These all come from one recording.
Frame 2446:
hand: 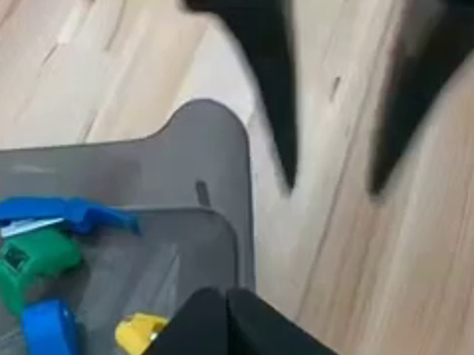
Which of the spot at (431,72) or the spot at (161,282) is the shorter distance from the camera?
spot at (431,72)
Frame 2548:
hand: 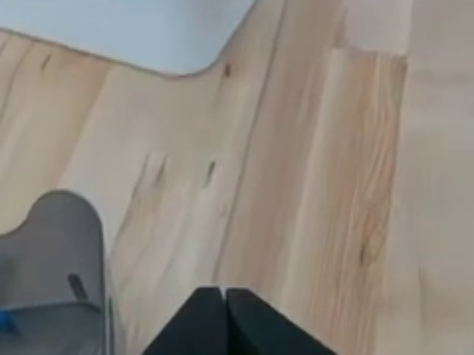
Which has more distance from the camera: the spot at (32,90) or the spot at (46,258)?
spot at (32,90)
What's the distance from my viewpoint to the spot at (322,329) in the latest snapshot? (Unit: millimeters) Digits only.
293
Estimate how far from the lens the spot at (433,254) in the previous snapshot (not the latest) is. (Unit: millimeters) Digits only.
302
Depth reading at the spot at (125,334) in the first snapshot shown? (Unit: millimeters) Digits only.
273
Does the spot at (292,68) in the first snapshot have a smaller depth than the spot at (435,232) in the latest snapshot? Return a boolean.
true
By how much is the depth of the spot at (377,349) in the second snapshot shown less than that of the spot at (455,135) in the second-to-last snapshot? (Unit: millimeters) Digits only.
45
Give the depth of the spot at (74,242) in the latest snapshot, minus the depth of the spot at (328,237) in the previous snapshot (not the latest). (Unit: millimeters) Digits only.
-43
